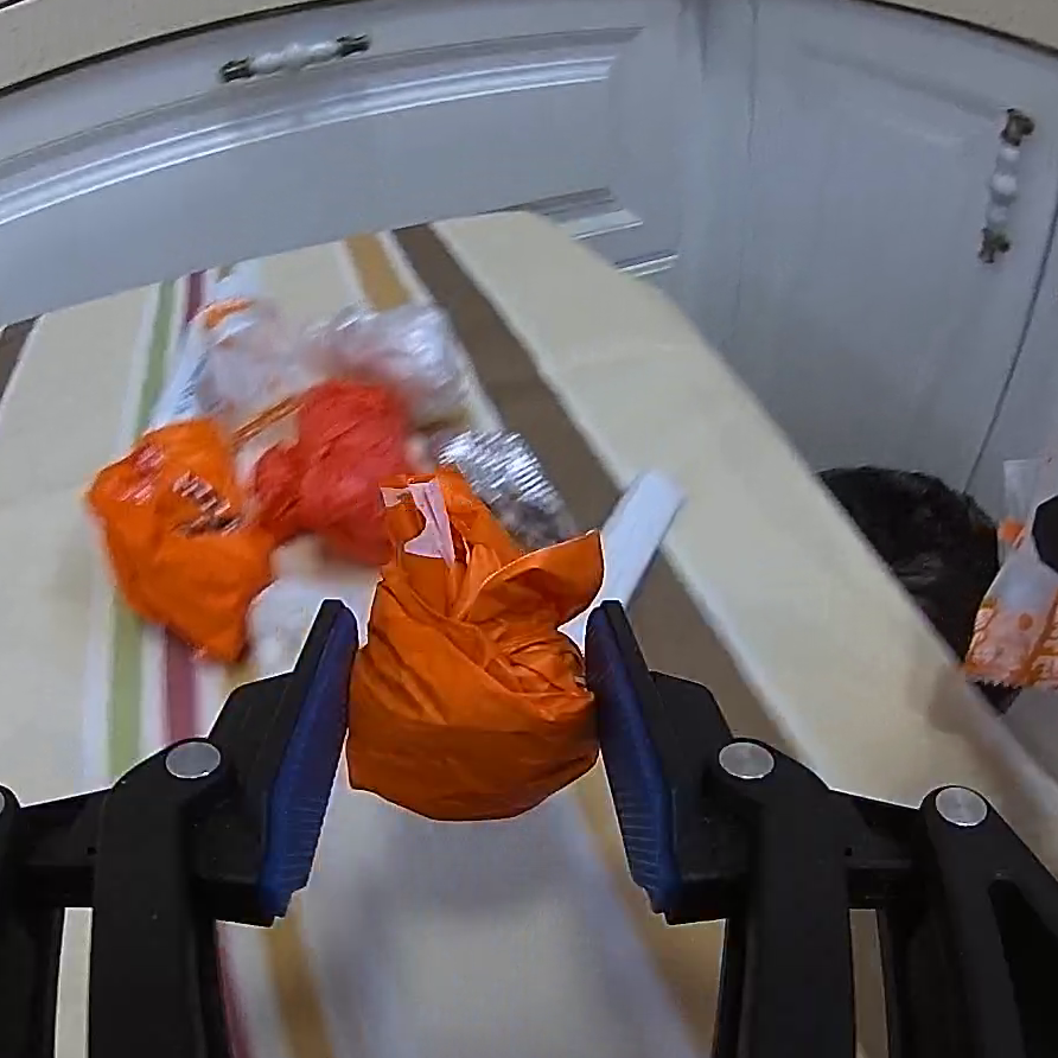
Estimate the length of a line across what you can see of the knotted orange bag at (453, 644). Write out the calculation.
Physical size: about 3.3 cm
Endpoints: (368, 638), (580, 654)
Size in pixels = sqrt((580 - 368)^2 + (654 - 638)^2) = 213 px
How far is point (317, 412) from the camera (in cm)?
24.5
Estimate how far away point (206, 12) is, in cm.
44.5
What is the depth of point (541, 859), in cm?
16.1
